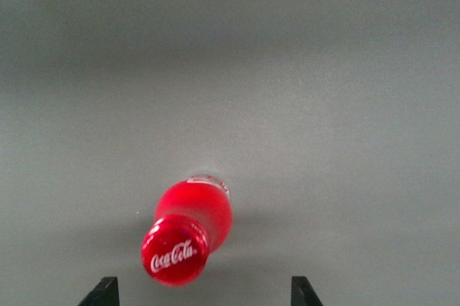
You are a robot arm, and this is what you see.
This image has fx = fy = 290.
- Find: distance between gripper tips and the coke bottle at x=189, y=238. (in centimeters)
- 2.4 centimeters
